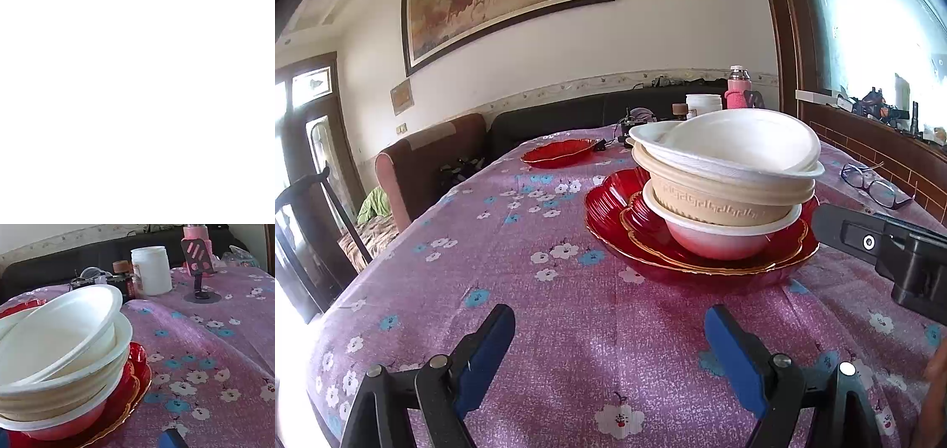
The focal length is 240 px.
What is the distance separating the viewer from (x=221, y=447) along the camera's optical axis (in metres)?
0.168

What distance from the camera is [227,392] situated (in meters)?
0.226

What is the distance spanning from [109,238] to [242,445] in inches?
71.15

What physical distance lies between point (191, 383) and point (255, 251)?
1859 mm

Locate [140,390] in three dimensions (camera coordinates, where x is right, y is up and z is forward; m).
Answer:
(0.003, -0.045, 0.196)

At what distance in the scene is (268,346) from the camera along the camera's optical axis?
11.66 inches

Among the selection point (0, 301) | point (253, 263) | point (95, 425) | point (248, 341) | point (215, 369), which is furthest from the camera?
point (0, 301)

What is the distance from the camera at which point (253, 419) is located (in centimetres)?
18.7

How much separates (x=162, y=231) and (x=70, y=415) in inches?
66.47

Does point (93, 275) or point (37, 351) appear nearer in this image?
point (37, 351)

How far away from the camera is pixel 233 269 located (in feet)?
2.274

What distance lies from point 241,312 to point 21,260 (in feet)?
6.316

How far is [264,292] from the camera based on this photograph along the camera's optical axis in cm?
46.1

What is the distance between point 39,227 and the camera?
170.7 cm

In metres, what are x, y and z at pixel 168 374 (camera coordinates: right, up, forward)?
(0.036, -0.042, 0.268)

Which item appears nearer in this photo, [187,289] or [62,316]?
[62,316]

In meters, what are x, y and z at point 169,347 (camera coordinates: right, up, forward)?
(0.044, -0.015, 0.325)

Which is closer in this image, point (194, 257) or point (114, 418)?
point (114, 418)

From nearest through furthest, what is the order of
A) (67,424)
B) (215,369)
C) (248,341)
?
(67,424), (215,369), (248,341)

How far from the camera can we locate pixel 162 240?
1.531 metres

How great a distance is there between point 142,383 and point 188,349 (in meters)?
0.132

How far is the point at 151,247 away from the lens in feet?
1.780

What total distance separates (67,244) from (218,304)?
1.635m
